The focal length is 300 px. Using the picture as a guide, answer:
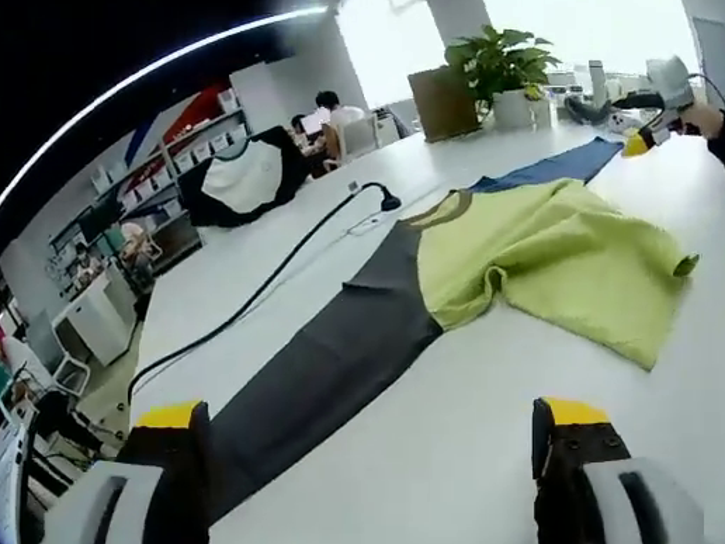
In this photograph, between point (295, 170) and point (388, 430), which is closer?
point (388, 430)

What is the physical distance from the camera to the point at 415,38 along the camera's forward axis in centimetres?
250.3

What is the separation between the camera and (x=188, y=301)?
1.685 feet

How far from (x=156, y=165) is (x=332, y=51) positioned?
3.356 meters

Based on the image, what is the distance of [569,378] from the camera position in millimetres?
152

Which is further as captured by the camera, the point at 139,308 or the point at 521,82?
the point at 139,308

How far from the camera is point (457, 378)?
194 mm

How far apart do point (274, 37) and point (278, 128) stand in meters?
4.313

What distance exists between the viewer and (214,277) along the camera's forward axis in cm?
56.4

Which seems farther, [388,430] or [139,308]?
[139,308]

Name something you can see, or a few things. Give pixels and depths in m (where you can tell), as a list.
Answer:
- black cable (267, 284)
- brown collar (437, 208): 0.434 m
- white tabletop (478, 503): 0.115 m

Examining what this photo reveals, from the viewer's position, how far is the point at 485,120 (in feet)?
3.177

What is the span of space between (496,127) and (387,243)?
0.810 metres

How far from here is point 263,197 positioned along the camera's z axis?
0.929m

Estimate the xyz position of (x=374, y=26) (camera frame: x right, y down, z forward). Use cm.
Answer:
(11.4, -311.7, 277.7)

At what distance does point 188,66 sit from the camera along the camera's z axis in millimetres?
3118

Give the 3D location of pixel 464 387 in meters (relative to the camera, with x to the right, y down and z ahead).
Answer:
(0.070, 0.080, 0.185)

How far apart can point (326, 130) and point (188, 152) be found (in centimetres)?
296.1
